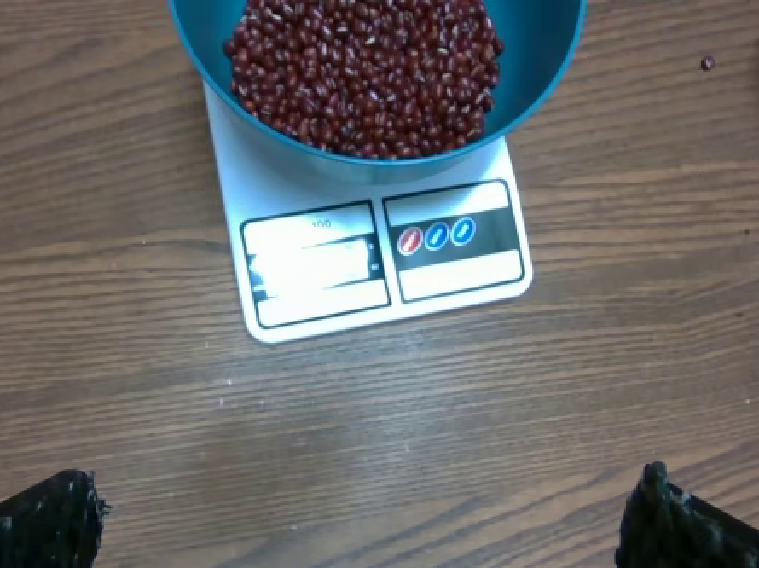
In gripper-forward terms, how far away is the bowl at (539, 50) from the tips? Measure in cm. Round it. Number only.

20

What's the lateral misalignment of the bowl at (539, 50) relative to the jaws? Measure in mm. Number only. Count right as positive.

+75

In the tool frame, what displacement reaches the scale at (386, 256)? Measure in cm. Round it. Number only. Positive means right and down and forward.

[+1, +3, +20]

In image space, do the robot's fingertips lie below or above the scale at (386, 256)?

below

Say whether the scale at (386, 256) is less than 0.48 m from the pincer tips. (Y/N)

Y

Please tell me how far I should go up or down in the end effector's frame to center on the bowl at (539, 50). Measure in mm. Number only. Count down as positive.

-68

